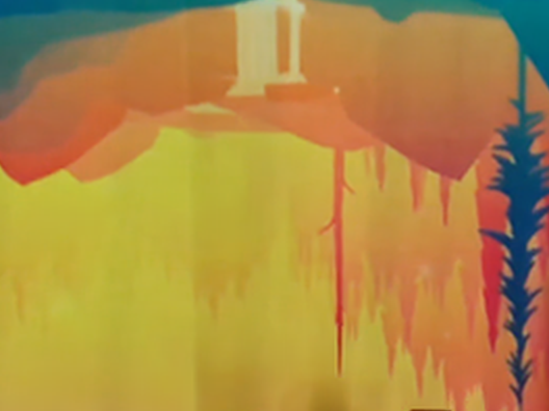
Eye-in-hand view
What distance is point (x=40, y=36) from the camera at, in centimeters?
29 centimeters.
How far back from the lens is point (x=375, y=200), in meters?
0.29 meters.
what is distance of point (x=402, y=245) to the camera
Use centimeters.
29 centimeters.
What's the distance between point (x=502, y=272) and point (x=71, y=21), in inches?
6 inches.
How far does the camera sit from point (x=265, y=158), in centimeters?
29 centimeters.
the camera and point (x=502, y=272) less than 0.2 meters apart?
No.
